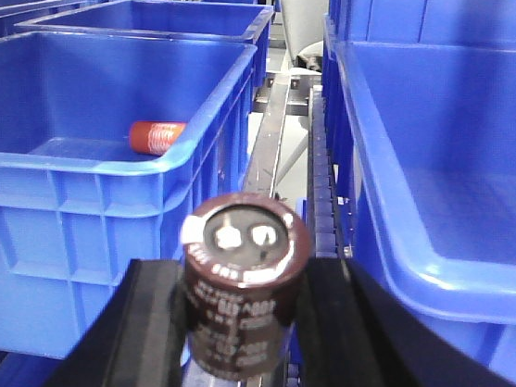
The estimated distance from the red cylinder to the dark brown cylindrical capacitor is 59 cm.
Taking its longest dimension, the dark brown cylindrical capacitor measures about 4 cm.
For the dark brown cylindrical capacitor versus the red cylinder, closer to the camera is the dark brown cylindrical capacitor.
